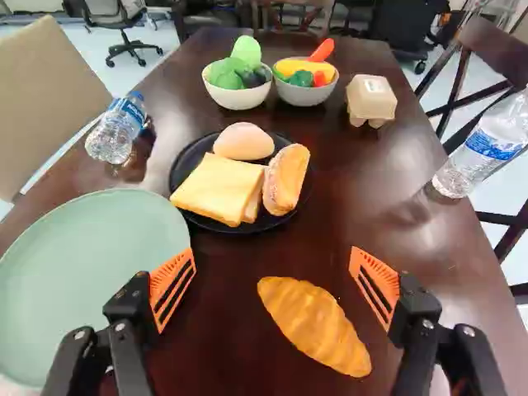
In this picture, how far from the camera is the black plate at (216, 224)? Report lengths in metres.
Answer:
0.296 m
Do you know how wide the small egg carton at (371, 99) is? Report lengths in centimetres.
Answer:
10.9 cm
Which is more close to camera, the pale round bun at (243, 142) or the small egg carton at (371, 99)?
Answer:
the pale round bun
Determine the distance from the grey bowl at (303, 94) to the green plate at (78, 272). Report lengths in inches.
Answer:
20.4 in
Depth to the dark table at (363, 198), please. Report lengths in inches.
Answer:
13.9 in
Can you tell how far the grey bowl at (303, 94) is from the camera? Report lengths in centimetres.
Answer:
45.6 cm
